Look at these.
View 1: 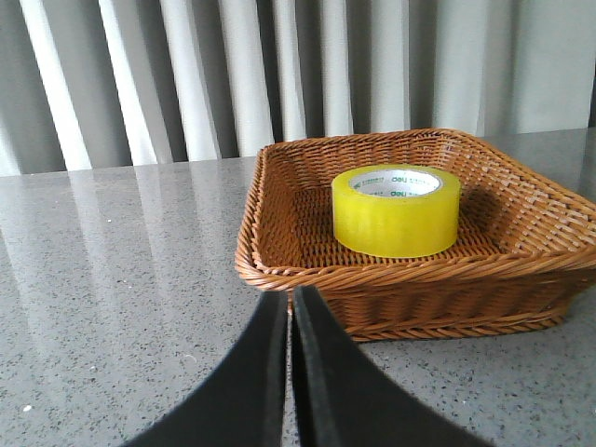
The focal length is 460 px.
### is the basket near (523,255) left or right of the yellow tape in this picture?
right

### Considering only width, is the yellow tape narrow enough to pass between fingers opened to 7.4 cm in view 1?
no

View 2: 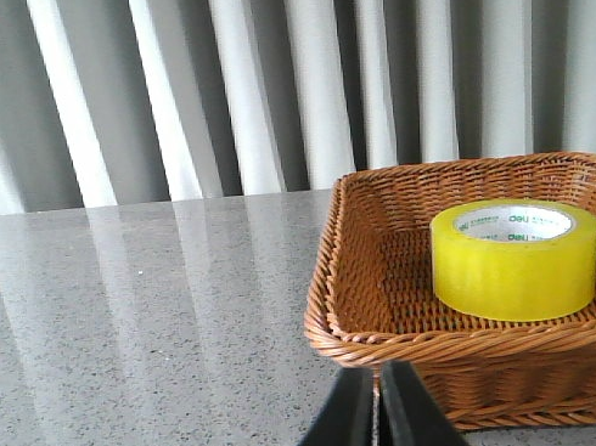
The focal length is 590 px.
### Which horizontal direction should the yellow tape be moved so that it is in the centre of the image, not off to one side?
left

